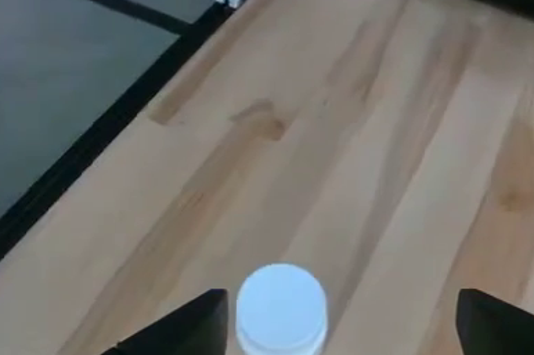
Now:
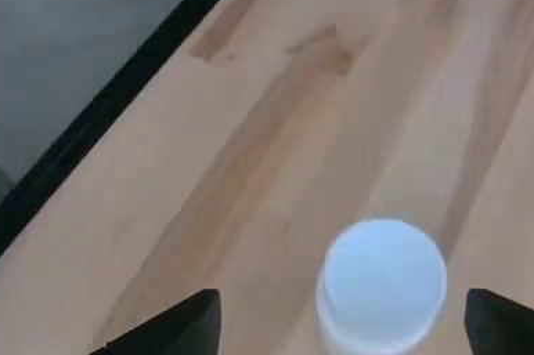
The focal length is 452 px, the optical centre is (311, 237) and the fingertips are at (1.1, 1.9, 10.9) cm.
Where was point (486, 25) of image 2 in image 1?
[395, 103]
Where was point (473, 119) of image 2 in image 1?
[380, 180]
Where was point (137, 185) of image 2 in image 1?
[100, 228]
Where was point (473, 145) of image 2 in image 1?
[379, 201]
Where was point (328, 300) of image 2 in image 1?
[241, 327]
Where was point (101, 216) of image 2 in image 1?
[67, 254]
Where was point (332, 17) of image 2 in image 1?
[270, 94]
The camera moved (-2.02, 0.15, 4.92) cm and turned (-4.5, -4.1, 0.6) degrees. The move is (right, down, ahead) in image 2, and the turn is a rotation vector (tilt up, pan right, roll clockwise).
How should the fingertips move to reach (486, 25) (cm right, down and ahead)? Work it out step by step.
Match in image 1: (395, 103)
Lens distortion: small
Corrected for the turn = (395, 103) rotated by (4.5, 4.1, -0.6) degrees = (430, 60)
Shift in x = 430 − 486 = -56 px
Pixels from centre = 430 − 311 = 119 px
Depth = (focal length × move right − pixels from centre × move ahead) / shift = (452 × (-2.02) − 119 × 4.92) / (-56) = (-913.04 − 585.48) / (-56) = -1498.52 / (-56) = 26.8 cm
Right of the camera ≈ 10.5 cm
Down from the camera ≈ -12.7 cm
Offset = (right, down, depth) − fingertips = (10.5, -12.7, 26.8) − (1.1, 1.9, 10.9) = (9.4, -14.6, 15.9) cm
Between the fingers? no
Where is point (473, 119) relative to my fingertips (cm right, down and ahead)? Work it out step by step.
Match in image 1: (380, 180)
Lens distortion: small
Corrected for the turn = (380, 180) rotated by (4.5, 4.1, -0.6) degrees = (414, 142)
Shift in x = 414 − 473 = -59 px
Pixels from centre = 414 − 311 = 103 px
Depth = (focal length × move right − pixels from centre × move ahead) / shift = (452 × (-2.02) − 103 × 4.92) / (-59) = (-913.04 − 506.76) / (-59) = -1419.8 / (-59) = 24.1 cm
Right of the camera = (x − centre x) × depth / focal length = (473 − 311) × 24.1 / 452 = 8.6 cm
Down from the camera = (y − centre y) × depth / focal length = (119 − 237) × 24.1 / 452 = -6.3 cm
Offset = (right, down, depth) − fingertips = (8.6, -6.3, 24.1) − (1.1, 1.9, 10.9) = (7.5, -8.2, 13.2) cm
Between the fingers? no
